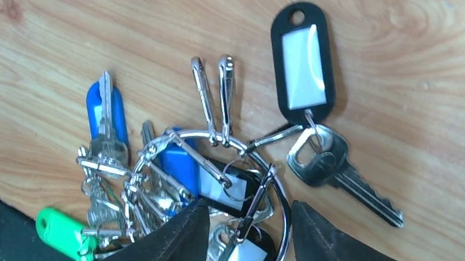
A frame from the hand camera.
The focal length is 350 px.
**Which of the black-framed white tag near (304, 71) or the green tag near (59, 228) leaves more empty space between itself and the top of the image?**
the green tag

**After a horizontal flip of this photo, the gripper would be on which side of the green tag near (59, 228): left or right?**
left

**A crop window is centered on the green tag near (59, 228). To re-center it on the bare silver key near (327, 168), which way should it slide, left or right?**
right

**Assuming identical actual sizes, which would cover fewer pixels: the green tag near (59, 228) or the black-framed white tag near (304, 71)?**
the green tag

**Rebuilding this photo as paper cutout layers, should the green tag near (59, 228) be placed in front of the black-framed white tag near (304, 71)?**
no

